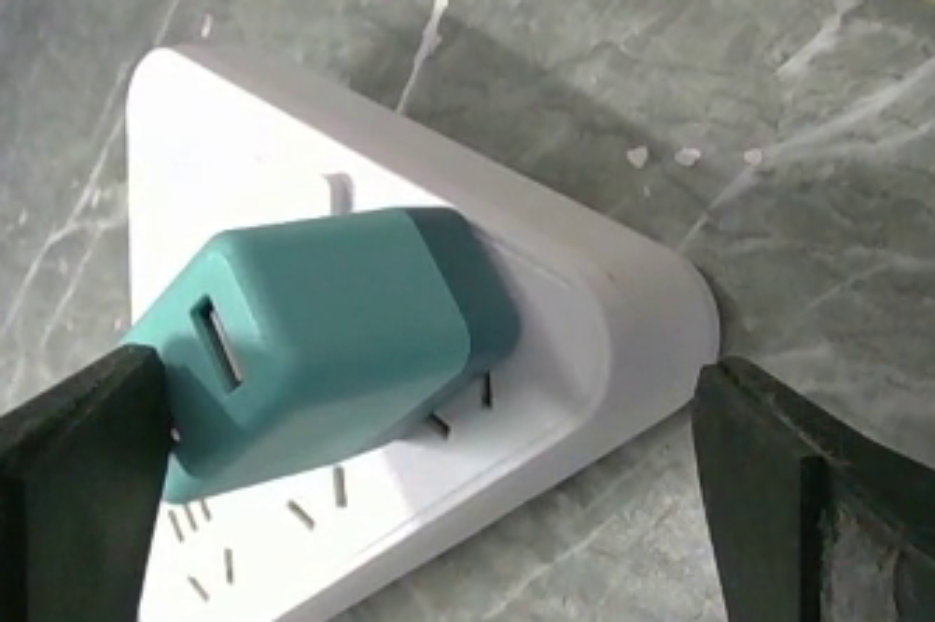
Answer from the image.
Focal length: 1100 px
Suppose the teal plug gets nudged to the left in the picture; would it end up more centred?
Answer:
No
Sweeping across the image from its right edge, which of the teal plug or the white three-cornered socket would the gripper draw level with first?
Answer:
The white three-cornered socket
